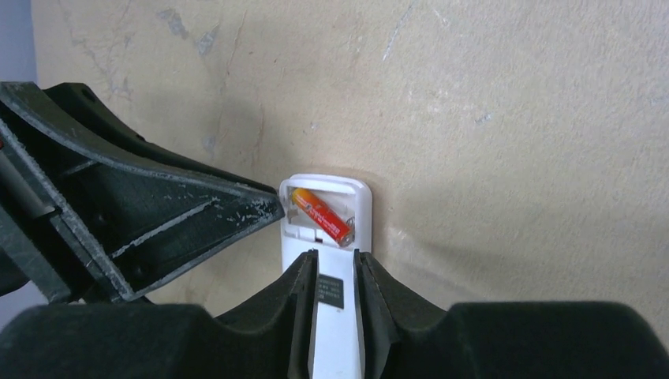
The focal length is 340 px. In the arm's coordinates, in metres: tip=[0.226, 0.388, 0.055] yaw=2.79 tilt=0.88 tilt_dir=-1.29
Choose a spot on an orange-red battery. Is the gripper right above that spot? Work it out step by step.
Orange-red battery: pixel (314, 207)
Spot straight below the gripper: (375, 238)
Error right in the picture ≈ -0.029 m
Error up in the picture ≈ 0.015 m
Picture right, in the arm's axes = (cos(yaw), sin(yaw)) = (cos(2.79), sin(2.79)) = (-0.939, 0.344)
Picture up, in the arm's axes = (-sin(yaw), cos(yaw)) = (-0.344, -0.939)
Move = error right × picture right + error up × picture up = -0.029 × (-0.939, 0.344) + 0.015 × (-0.344, -0.939) = (0.022, -0.024) m
Target = tip + move = (0.226, 0.388) + (0.022, -0.024) = (0.248, 0.364) m
Length of the move = √(0.022² + (-0.024)²) = 0.033 m
Lined up (within 0.02 m)? 0.033 ≥ 0.02, so no
